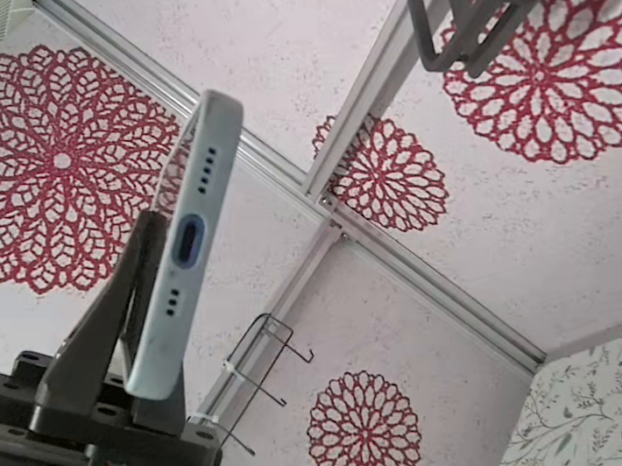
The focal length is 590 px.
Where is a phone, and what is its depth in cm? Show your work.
Location: (200, 164)
Opposite edges: (140, 397), (216, 92)
Size in pixels = sqrt((216 - 140)^2 + (397 - 92)^2) = 314 px
True size: about 7.2 cm
Distance = focal length * true size / size in pixels = 590 * 7.2 / 314 = 13.5 cm
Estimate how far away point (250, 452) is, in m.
0.77
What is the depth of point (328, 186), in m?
0.91
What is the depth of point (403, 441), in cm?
84.6
